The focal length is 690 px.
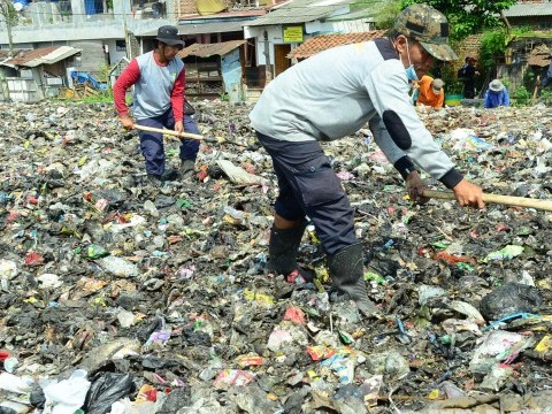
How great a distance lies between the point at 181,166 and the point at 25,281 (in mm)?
2877

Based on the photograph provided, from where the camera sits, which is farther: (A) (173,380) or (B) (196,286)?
(B) (196,286)

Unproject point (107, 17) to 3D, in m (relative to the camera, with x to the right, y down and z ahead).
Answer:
(-8.15, -9.15, 34.51)

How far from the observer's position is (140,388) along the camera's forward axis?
10.9 ft

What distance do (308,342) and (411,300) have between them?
70 cm

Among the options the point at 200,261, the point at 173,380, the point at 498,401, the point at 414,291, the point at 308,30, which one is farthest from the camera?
the point at 308,30

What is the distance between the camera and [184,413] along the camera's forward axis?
305cm

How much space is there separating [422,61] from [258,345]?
1688 millimetres

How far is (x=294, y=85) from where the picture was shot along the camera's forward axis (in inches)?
147

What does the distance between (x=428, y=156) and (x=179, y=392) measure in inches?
65.3

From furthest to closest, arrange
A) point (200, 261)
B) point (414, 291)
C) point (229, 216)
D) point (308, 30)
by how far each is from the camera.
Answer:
point (308, 30), point (229, 216), point (200, 261), point (414, 291)

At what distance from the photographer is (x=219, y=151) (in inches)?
332

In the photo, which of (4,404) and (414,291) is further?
(414,291)

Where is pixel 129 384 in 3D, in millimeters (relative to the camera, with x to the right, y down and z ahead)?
(-700, 850, 3299)

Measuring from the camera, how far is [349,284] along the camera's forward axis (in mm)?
3866

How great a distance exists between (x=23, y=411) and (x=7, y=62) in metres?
33.1

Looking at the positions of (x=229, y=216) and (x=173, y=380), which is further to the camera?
(x=229, y=216)

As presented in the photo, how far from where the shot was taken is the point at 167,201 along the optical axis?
6533mm

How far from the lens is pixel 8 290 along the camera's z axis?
473 centimetres

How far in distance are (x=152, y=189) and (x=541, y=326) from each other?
447cm

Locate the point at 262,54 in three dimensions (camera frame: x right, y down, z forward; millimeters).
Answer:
(-513, -6104, 28200)

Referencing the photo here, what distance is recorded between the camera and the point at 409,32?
3437 mm

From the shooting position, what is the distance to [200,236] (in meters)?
5.60
